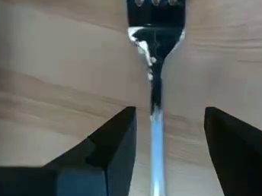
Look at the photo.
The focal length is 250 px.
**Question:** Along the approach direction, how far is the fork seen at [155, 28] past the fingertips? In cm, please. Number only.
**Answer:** 0.9

